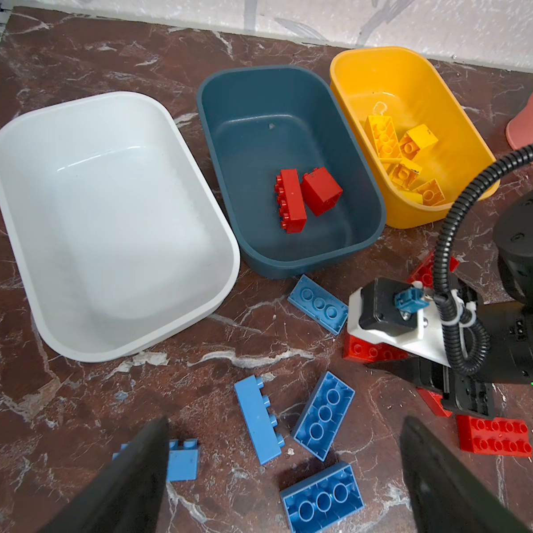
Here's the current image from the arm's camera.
Operator: To get the red lego seen at (500,435) out of the picture by the longest sideways route, do I slide it left or right?
Robot: Left.
Operator: Which side edge of the image is the yellow container seen at (388,80) close to, right or left?
Robot: Right.
